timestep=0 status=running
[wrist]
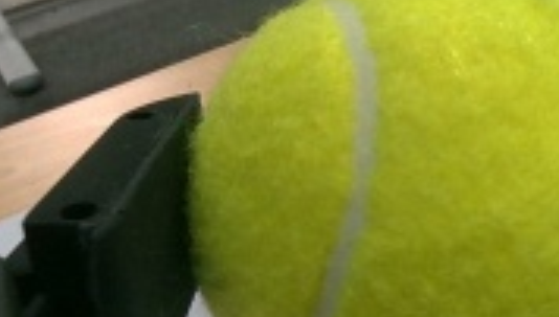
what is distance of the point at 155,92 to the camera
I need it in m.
0.508
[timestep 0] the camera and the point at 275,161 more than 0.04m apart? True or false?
true
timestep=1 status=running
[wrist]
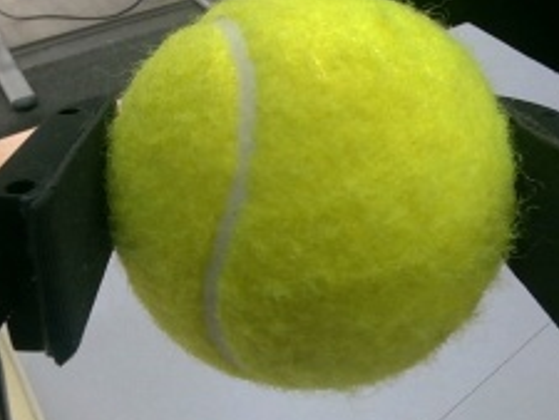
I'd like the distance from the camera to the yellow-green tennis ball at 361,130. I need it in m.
0.075
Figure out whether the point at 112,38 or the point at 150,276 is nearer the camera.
point at 150,276
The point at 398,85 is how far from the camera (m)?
0.078
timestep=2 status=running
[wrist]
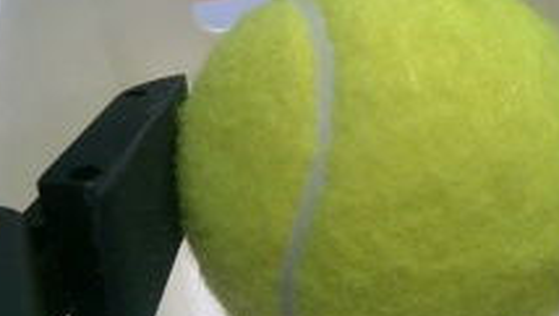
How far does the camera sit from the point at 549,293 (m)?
0.081
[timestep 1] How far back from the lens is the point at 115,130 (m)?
0.096
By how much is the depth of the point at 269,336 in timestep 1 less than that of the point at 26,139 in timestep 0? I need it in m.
0.394
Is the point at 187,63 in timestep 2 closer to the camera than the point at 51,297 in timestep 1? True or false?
false
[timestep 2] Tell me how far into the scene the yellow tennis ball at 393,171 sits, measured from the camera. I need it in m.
0.074
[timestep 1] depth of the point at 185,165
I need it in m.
0.081
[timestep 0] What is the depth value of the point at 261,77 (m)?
0.089
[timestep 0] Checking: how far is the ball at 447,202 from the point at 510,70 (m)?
0.017
